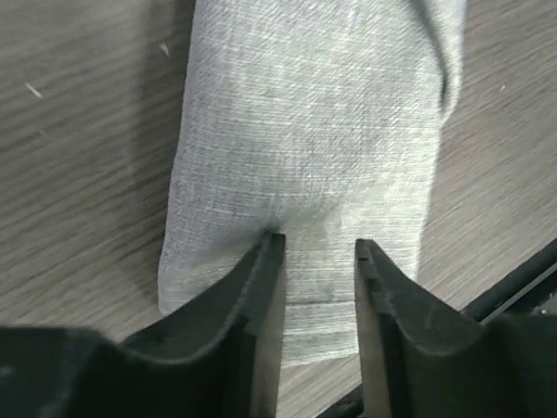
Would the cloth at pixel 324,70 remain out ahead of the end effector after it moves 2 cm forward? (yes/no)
Yes
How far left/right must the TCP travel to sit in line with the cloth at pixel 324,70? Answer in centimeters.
About 0.2 cm right.
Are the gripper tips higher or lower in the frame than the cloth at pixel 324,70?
The gripper tips are lower in the frame.
